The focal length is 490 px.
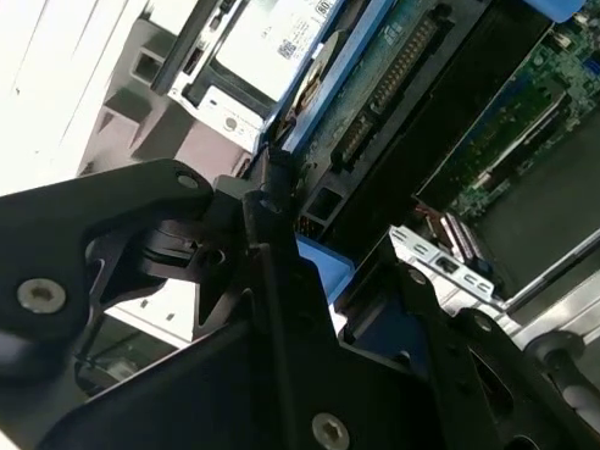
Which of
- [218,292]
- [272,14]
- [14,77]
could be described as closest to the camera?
[218,292]

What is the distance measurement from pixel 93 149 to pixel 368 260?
45.8 cm

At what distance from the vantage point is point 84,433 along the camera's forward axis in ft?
0.191

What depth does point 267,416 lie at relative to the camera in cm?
7.0

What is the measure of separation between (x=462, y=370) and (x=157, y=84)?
27.8 centimetres

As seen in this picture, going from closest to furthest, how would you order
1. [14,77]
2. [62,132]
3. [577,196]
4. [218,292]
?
[218,292] → [577,196] → [14,77] → [62,132]

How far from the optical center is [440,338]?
0.329ft

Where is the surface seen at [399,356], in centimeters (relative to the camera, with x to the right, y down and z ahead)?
(2.2, 2.9, 10.7)

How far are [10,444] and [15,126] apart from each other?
1.780 ft

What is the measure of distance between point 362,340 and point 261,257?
4.4 cm

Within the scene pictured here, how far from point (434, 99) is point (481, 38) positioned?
0.017 m

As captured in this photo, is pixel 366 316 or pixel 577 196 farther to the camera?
pixel 577 196

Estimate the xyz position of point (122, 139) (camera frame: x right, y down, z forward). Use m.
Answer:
(-0.189, -0.091, 0.509)

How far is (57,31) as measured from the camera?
0.457 metres

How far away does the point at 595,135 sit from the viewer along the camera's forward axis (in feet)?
1.486

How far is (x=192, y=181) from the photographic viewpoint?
0.381 feet

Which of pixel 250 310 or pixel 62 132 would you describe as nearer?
pixel 250 310

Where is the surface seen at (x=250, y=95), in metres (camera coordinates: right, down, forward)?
(-0.034, -0.088, 0.329)

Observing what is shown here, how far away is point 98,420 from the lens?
0.060 metres

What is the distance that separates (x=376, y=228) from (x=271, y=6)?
21.5 centimetres

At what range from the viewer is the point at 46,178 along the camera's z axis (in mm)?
547

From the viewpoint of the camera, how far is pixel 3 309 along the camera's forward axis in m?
0.065

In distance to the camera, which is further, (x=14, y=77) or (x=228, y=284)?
(x=14, y=77)
